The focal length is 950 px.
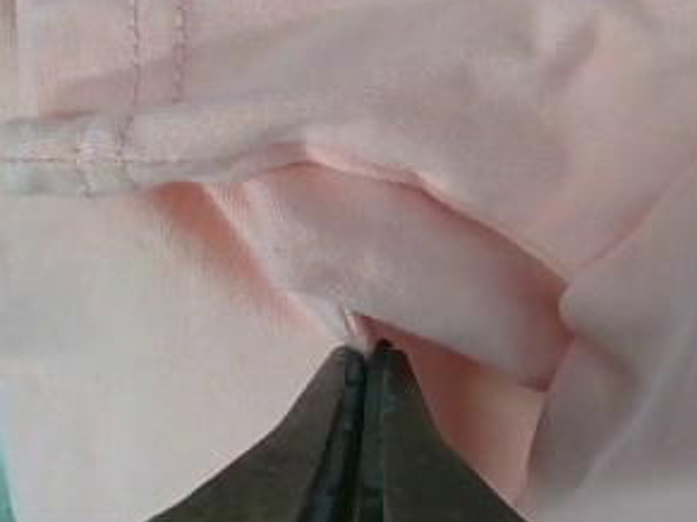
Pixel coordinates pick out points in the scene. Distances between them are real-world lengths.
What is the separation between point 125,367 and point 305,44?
0.259ft

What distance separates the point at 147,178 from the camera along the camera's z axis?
0.159 m

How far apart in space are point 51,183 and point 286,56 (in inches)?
1.94

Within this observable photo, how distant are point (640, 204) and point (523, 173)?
1.9cm

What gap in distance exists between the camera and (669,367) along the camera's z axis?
5.80 inches

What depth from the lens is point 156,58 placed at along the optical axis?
0.154 meters

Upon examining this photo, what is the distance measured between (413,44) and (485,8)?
0.012 m

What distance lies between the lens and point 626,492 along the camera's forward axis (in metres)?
0.157

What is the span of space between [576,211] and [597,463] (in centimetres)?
4.3

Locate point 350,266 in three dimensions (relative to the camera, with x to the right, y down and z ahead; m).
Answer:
(0.001, 0.001, 0.149)

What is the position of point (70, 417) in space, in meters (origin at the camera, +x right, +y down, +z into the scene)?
(-0.059, 0.033, 0.205)

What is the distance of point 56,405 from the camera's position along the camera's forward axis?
205mm

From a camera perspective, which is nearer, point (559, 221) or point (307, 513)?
point (307, 513)

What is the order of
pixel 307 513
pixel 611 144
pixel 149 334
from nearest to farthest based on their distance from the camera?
1. pixel 307 513
2. pixel 611 144
3. pixel 149 334

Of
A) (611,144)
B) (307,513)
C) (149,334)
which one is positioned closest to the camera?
(307,513)

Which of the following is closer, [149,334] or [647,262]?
[647,262]

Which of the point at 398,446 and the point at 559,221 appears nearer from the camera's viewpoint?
the point at 398,446

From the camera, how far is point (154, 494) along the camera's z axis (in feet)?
0.662

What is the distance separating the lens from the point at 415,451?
100 mm

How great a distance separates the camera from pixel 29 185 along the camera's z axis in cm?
16.9

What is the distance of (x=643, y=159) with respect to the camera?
14.3cm

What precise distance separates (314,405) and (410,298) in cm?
3.7

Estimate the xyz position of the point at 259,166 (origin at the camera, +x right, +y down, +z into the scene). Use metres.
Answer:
(-0.014, -0.015, 0.153)
